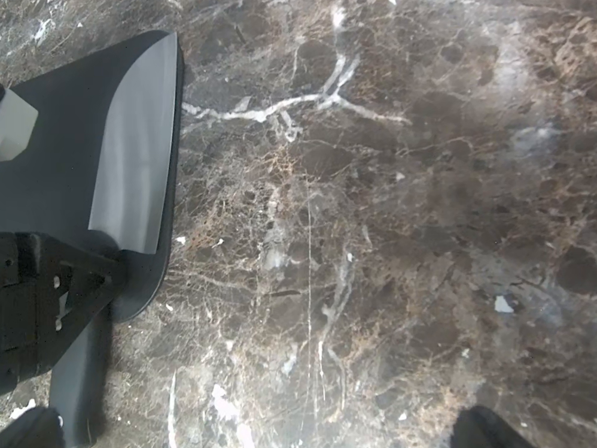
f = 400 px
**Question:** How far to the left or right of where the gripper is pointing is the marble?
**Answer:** Around 10.9 cm to the right.

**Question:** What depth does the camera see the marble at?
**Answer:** 17.4 cm.

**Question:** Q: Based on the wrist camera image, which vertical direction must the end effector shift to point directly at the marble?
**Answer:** Needs to go up.

